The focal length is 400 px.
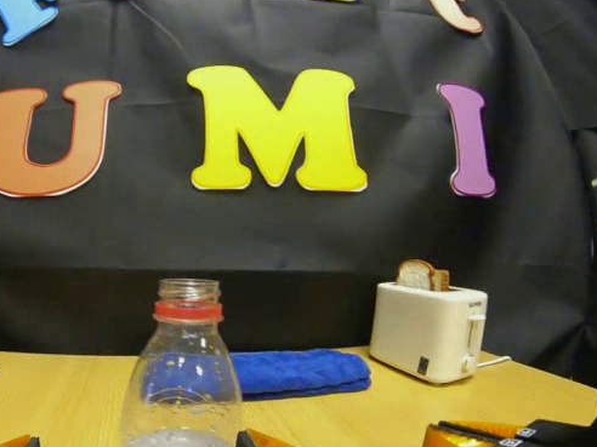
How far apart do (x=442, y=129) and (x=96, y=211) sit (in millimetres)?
779

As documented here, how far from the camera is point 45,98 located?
61.9 centimetres

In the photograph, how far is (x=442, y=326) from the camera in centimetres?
54.4

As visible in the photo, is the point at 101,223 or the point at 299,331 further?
the point at 299,331

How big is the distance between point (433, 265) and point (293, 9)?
0.706 metres

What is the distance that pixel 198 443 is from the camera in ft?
0.420

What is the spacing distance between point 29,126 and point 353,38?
2.484 feet

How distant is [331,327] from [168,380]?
62.7cm

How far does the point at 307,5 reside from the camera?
32.18 inches

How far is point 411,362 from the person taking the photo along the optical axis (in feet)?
1.899

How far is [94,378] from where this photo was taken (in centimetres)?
45.9

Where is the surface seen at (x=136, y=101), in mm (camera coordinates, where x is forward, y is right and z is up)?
(666, -284, 277)

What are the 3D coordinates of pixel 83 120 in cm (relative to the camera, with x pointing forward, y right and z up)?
(63.2, -38.3, 23.9)

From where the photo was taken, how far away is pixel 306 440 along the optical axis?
35.1 centimetres

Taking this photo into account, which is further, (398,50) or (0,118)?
(398,50)

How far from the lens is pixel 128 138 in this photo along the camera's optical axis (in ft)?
2.123

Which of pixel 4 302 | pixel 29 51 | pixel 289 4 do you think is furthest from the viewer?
pixel 289 4

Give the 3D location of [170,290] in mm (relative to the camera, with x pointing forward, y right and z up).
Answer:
(149, -52, -31)

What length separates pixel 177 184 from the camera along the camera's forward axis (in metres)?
0.655

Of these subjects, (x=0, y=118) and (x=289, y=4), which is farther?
(x=289, y=4)

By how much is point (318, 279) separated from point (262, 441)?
58.7cm

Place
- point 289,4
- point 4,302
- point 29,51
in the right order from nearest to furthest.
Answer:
1. point 4,302
2. point 29,51
3. point 289,4

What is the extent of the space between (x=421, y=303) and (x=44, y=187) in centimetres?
68.5
